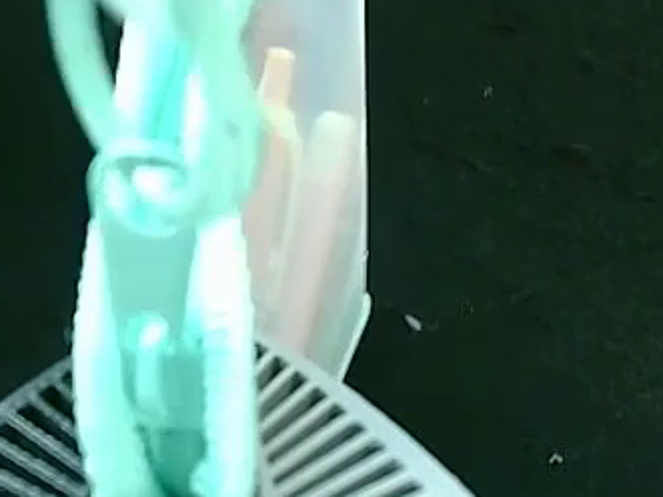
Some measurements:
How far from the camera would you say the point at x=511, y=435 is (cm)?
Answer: Along the camera's viewing axis, the point at x=511, y=435 is 29.6 centimeters out.
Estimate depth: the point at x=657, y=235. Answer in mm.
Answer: Relative to the camera, the point at x=657, y=235 sits at a depth of 304 millimeters.
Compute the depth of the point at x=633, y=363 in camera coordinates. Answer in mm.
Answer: The depth of the point at x=633, y=363 is 299 millimeters.
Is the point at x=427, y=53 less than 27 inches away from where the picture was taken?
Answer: yes
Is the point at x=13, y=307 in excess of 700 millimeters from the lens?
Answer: no
